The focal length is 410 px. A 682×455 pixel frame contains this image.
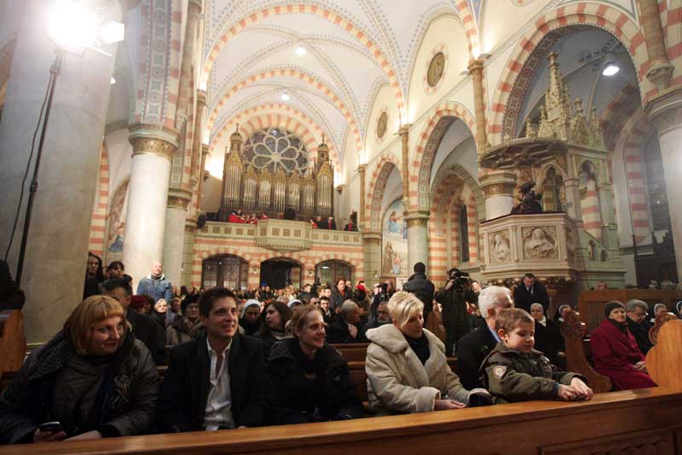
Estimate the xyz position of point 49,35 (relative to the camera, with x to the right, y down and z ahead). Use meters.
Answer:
(-2.26, -1.49, 3.20)

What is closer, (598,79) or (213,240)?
(598,79)

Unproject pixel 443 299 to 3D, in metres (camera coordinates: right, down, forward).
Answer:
(1.36, 0.95, 5.47)

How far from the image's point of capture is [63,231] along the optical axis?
10.1ft

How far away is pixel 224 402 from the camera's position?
2.08 meters

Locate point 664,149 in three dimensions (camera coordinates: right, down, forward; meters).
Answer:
(4.80, -1.16, 6.12)

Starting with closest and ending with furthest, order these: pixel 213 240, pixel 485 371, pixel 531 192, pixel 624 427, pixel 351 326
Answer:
pixel 624 427
pixel 485 371
pixel 351 326
pixel 531 192
pixel 213 240

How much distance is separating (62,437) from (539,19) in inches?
413

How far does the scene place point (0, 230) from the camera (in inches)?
116

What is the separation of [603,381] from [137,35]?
339 inches

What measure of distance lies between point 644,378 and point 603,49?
32.0 feet

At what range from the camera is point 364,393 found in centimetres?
277

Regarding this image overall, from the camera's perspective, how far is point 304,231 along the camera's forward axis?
18.0 meters

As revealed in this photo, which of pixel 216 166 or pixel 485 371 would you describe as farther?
pixel 216 166

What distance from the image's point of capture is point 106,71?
3520mm

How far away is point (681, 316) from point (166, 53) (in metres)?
8.84

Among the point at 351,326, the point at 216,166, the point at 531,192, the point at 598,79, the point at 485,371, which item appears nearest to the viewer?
the point at 485,371

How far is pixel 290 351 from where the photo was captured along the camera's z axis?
90.7 inches

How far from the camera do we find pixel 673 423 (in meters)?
1.91

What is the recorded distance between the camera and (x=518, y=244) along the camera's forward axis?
7.37 meters

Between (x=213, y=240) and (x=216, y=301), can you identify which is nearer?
(x=216, y=301)

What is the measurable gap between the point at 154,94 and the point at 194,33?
2478 millimetres

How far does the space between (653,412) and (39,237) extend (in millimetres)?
3822
